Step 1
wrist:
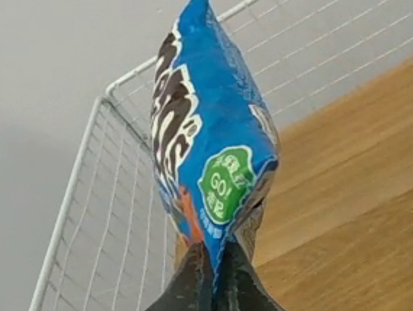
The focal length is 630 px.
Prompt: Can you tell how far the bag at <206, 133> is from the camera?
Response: Roughly 0.132 metres

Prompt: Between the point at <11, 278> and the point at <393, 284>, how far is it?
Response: Roughly 0.577 metres

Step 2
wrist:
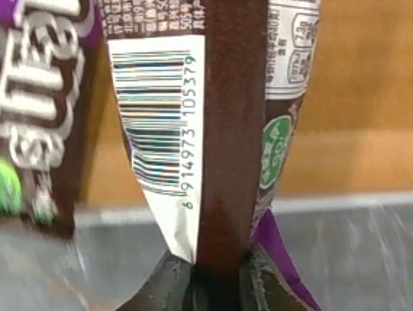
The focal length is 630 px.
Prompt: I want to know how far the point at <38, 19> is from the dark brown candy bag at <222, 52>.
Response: Roughly 0.096 metres

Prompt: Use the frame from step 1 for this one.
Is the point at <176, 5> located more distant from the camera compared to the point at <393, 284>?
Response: Yes

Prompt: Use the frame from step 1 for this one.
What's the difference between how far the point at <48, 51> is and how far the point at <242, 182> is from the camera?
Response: Roughly 0.374 metres

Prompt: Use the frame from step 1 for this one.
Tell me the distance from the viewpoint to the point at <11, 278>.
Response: Roughly 0.706 metres

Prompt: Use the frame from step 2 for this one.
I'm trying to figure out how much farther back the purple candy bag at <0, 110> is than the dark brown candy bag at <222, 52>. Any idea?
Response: Roughly 0.071 metres

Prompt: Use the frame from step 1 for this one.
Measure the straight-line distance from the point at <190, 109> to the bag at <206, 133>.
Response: Roughly 0.009 metres

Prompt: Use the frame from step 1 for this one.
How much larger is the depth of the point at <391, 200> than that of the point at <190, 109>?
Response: Roughly 0.107 metres

